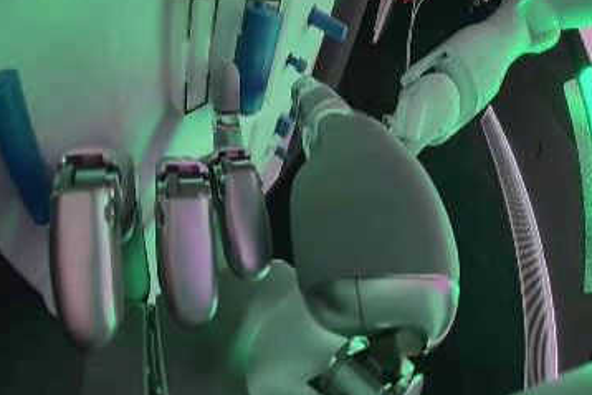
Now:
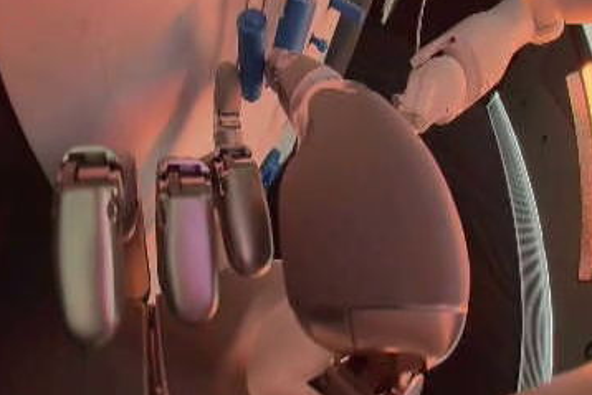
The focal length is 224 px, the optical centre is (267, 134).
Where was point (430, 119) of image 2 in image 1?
[423, 141]
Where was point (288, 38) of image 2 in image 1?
[249, 56]
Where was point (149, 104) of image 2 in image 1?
[77, 140]
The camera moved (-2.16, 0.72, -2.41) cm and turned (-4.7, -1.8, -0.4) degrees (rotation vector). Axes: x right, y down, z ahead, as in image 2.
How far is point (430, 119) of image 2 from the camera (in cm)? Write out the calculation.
In image 1: (423, 141)
Lens distortion: too large to triangulate
Estimated depth ≈ 30.1 cm
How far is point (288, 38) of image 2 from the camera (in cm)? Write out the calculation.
In image 1: (249, 56)
Lens distortion: too large to triangulate
Estimated depth ≈ 15.2 cm
